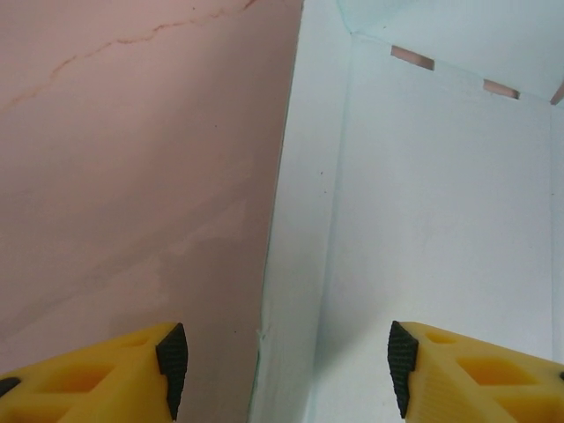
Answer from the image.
The off-center distance of the box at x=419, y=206 from the gripper centerline is 52 mm right.
For the fingertips to be even with the box, the arm must advance 54 mm.
